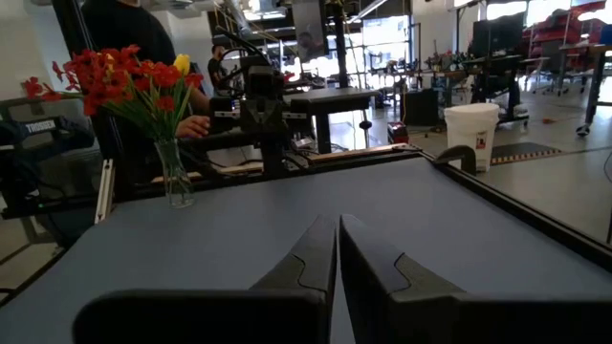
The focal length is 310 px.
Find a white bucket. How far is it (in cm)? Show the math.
Pixel: (470, 124)
Opposite edges: (447, 137), (493, 137)
Apparent span = 493 − 447 = 46 px
Actual span ≈ 39.2 cm
Distance = focal length × actual span / apparent span = 310 × 39.2 / 46 = 264.2 cm
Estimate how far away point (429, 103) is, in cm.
460.1
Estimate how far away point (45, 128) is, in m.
0.71
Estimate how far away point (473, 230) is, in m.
0.44
